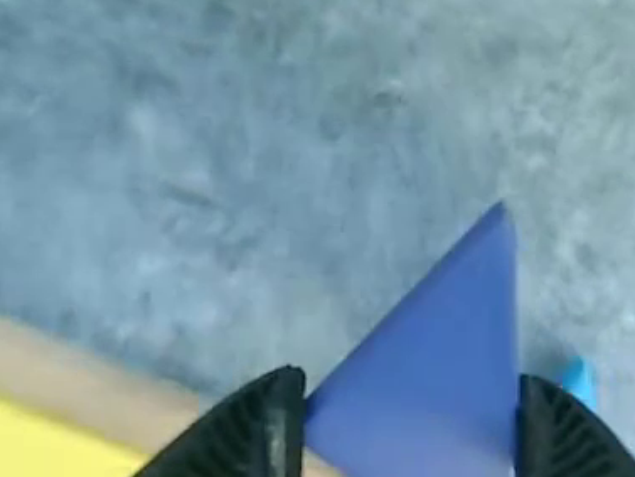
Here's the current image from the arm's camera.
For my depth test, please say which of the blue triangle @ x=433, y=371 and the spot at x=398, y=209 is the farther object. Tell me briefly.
Farther: the spot at x=398, y=209
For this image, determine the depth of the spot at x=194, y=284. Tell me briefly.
Depth: 5.8 inches.
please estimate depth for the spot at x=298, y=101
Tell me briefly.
It's roughly 5.4 inches from the lens.
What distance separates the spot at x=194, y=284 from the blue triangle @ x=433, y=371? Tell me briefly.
Around 2.2 inches.
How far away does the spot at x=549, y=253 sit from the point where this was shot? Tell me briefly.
Depth: 5.5 inches.
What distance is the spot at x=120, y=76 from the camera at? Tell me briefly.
I'd say 5.4 inches.
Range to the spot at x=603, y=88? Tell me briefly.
Its depth is about 5.1 inches.
